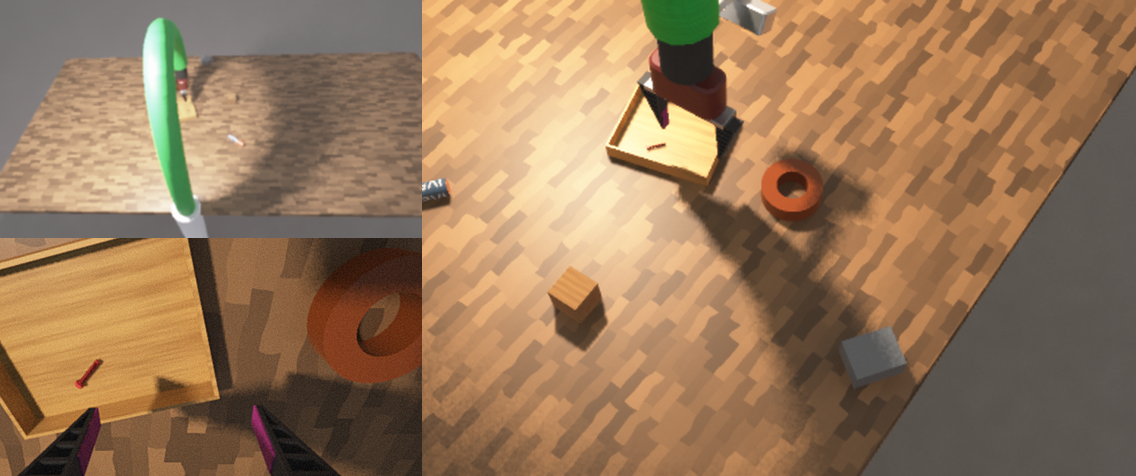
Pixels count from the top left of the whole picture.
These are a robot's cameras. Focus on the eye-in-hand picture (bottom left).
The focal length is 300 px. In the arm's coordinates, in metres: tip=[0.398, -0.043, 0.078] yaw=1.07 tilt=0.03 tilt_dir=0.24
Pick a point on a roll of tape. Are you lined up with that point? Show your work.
Roll of tape: pixel (356, 298)
Where the gripper would land: (173, 363)
Offset right in the picture ≈ 0.080 m
Offset up in the picture ≈ 0.039 m
Picture right, in the arm's axes = (cos(yaw), sin(yaw)) = (cos(1.07), sin(1.07)) = (0.480, 0.877)
Picture up, in the arm's axes = (-sin(yaw), cos(yaw)) = (-0.877, 0.480)
Move = offset right × picture right + offset up × picture up = 0.080 × (0.480, 0.877) + 0.039 × (-0.877, 0.480) = (0.004, 0.089) m
New position = tip + move = (0.398, -0.043) + (0.004, 0.089) = (0.402, 0.046) m
Length of the move = √(0.004² + 0.089²) = 0.089 m
Lined up (within 0.02 m)? 0.089 ≥ 0.02, so no
